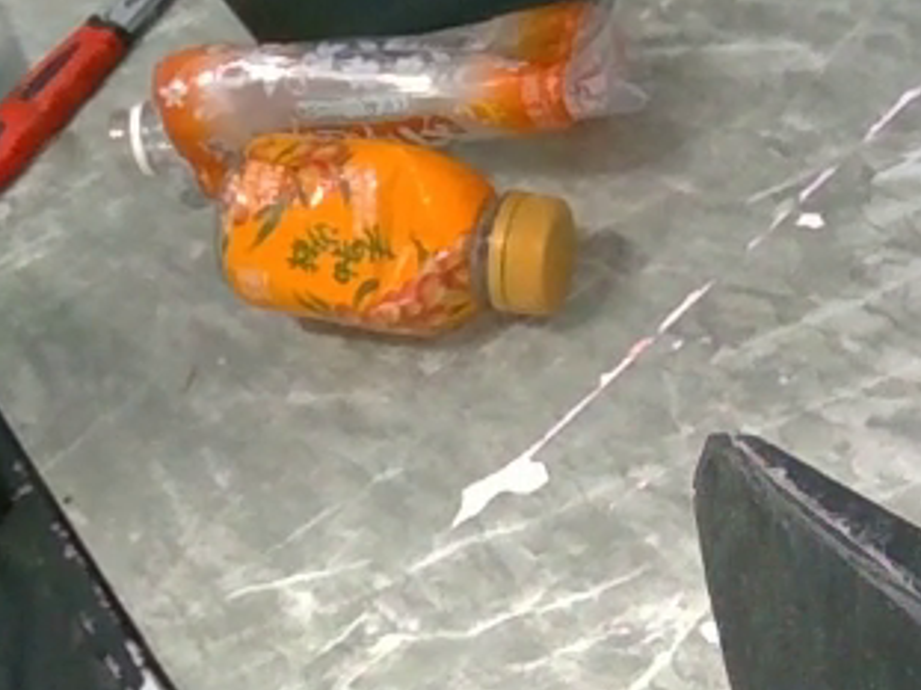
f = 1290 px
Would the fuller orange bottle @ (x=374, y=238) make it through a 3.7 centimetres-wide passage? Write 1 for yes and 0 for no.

0

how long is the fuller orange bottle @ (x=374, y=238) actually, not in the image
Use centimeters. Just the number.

11.9

